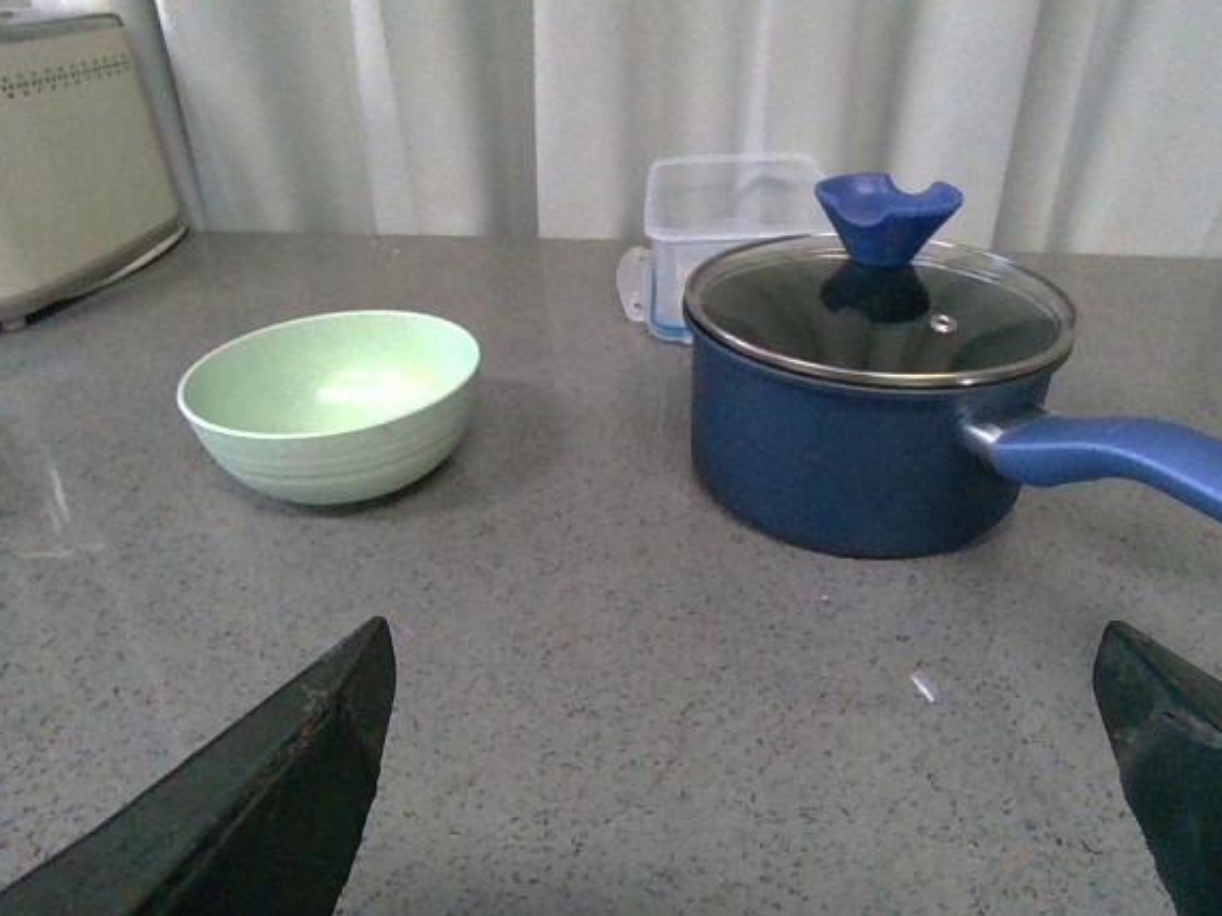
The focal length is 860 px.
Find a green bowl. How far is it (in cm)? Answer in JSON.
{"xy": [326, 409], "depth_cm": 44.6}
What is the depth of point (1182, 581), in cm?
34.9
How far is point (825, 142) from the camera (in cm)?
69.4
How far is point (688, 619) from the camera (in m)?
0.33
